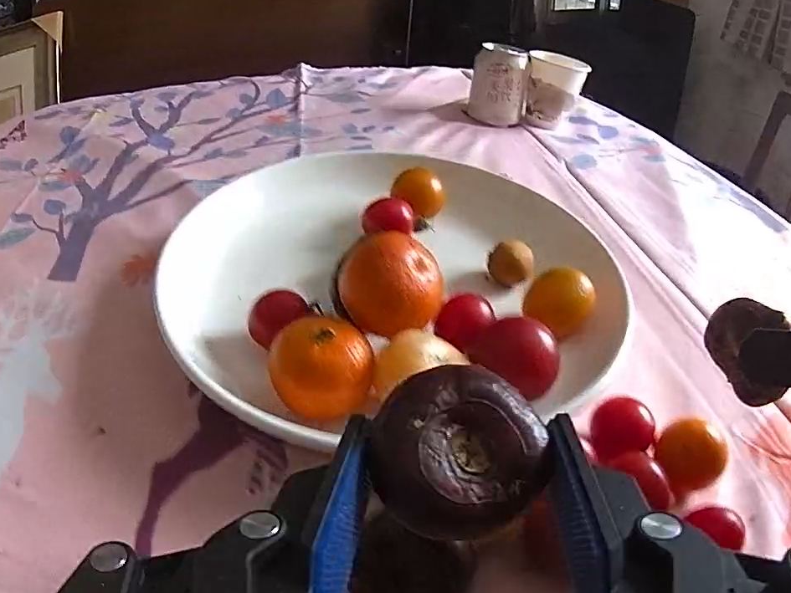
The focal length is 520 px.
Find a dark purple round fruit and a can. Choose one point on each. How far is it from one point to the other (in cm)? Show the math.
Dark purple round fruit: at (458, 451), depth ≈ 10.6 cm
Can: at (504, 95), depth ≈ 55.1 cm
Gap in the image plane ≈ 27.2 cm
Depth gap = 55.1 - 10.6 = 44.5 cm
Total distance = √(gap in the image plane² + depth gap²) = √(27.2² + 44.5²) = 52.2 cm
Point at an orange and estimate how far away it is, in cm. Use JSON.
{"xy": [692, 455], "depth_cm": 19.8}
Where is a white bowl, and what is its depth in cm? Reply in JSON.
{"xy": [198, 338], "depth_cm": 22.4}
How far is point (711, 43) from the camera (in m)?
1.428
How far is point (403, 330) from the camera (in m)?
0.218
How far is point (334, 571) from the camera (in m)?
0.077
